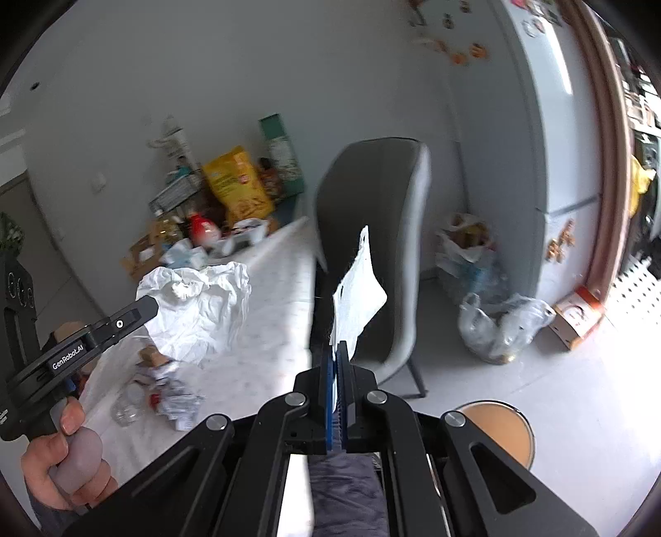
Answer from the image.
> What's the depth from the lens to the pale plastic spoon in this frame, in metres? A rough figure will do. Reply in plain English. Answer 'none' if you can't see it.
none
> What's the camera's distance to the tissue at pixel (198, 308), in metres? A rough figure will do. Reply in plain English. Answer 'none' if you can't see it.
0.20 m, roughly.
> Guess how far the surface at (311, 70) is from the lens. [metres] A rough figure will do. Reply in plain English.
Roughly 0.76 m from the viewpoint.
